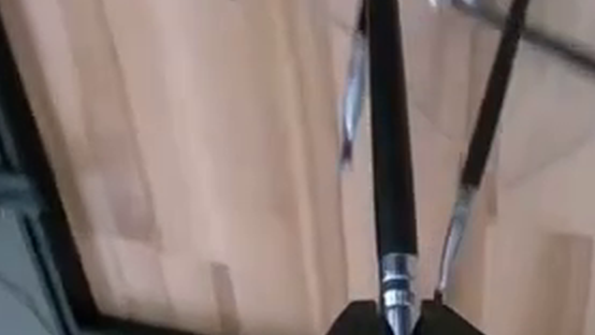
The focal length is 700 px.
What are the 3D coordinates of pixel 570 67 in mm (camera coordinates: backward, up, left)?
(-257, 37, -102)

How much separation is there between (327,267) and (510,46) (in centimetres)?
17.2

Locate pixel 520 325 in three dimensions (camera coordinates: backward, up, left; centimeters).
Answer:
(-31.8, -7.4, -10.5)

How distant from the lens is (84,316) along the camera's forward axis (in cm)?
43.6

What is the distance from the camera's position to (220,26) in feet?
1.030

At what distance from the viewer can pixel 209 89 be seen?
0.332 m

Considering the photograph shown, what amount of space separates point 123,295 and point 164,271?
0.145 ft

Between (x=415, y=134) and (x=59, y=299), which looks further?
(x=59, y=299)

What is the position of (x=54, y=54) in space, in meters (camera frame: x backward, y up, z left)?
(-0.362, 0.056, 0.122)

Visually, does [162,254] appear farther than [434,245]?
Yes

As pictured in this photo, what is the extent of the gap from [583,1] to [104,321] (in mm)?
335

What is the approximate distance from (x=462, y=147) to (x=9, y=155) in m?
0.243

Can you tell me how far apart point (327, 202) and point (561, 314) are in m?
0.120

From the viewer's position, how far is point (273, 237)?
0.357 m

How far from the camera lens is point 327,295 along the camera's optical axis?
1.181 feet

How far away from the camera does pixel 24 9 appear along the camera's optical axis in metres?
0.357

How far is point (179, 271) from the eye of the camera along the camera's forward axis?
1.306 feet

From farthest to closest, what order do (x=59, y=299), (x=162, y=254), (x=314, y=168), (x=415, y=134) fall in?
(x=59, y=299) → (x=162, y=254) → (x=314, y=168) → (x=415, y=134)

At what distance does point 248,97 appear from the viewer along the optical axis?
325 millimetres

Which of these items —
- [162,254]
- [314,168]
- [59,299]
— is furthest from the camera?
[59,299]

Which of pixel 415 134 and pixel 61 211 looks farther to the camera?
pixel 61 211

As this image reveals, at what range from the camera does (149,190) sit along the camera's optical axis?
379mm

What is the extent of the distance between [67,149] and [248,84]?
5.00 inches
